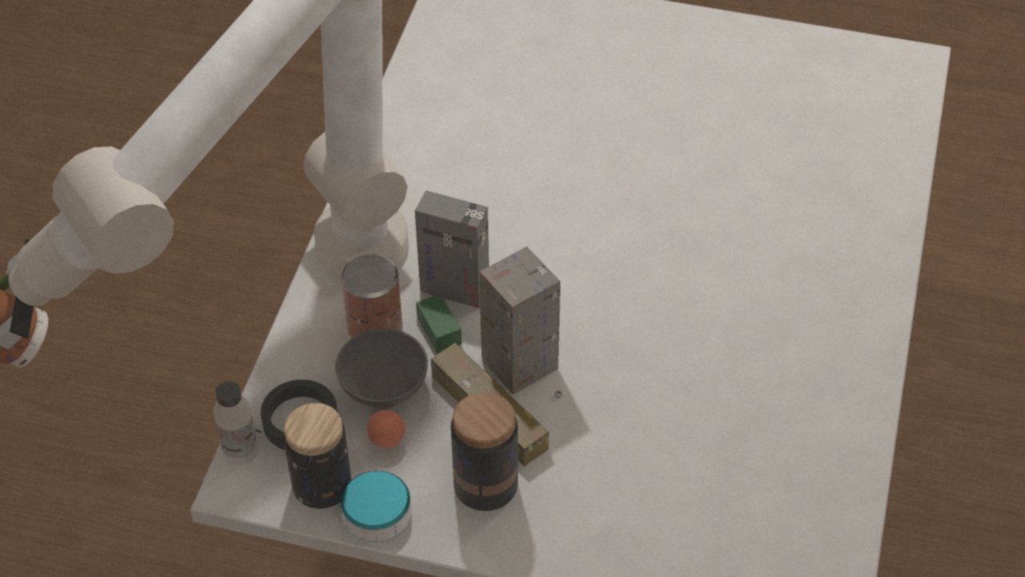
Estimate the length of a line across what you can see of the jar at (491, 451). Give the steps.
Real size: about 7.8 cm
Edges: (452, 451), (517, 451)
Apparent size = 517 - 452 = 65 px
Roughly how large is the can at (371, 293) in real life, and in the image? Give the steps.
Real size: about 9.4 cm
Edges: (367, 255), (376, 328)
Apparent size = sqrt((376 - 367)^2 + (328 - 255)^2) = 74 px
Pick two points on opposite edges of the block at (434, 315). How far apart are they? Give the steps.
Real size: about 7.3 cm
Edges: (425, 299), (451, 345)
Apparent size = sqrt((451 - 425)^2 + (345 - 299)^2) = 53 px
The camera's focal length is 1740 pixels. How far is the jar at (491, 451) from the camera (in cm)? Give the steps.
Depth = focal length * real size / apparent size = 1740 * 7.8 / 65 = 208.8 cm
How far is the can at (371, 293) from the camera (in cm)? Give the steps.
Depth = focal length * real size / apparent size = 1740 * 9.4 / 74 = 221.0 cm
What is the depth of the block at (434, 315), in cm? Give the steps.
Depth = focal length * real size / apparent size = 1740 * 7.3 / 53 = 239.7 cm
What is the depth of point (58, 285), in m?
1.989
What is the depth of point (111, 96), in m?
3.703
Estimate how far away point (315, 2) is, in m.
1.979
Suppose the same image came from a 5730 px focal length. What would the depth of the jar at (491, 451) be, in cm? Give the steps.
Depth = focal length * real size / apparent size = 5730 * 7.8 / 65 = 687.6 cm
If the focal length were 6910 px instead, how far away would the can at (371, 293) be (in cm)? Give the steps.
Depth = focal length * real size / apparent size = 6910 * 9.4 / 74 = 877.8 cm
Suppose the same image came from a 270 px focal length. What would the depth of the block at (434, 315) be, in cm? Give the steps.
Depth = focal length * real size / apparent size = 270 * 7.3 / 53 = 37.2 cm
